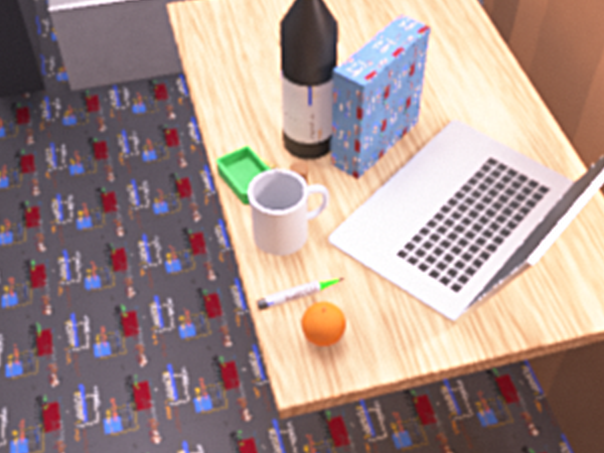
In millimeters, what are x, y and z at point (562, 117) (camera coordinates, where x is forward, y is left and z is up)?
(1641, -497, 207)

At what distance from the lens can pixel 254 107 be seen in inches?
58.79

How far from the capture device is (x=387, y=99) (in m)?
1.321

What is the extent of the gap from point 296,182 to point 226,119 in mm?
267

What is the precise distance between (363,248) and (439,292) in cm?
13.3

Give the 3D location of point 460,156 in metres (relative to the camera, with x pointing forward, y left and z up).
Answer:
(1.400, -0.257, 0.114)

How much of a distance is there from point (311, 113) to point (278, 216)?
7.98 inches

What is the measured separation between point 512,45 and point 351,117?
65.2 cm

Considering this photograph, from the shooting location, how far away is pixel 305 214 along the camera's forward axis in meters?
1.252

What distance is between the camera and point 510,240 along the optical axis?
128.6cm

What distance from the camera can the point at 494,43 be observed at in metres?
1.604

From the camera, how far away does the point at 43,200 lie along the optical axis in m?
2.384

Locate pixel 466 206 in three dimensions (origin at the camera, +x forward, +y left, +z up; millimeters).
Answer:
(1329, -253, 31)

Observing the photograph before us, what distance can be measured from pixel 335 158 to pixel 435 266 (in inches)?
10.07

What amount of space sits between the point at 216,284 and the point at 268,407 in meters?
0.376

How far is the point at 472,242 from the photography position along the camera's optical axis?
1.284 m

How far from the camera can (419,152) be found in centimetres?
140.6

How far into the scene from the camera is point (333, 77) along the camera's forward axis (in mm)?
1303
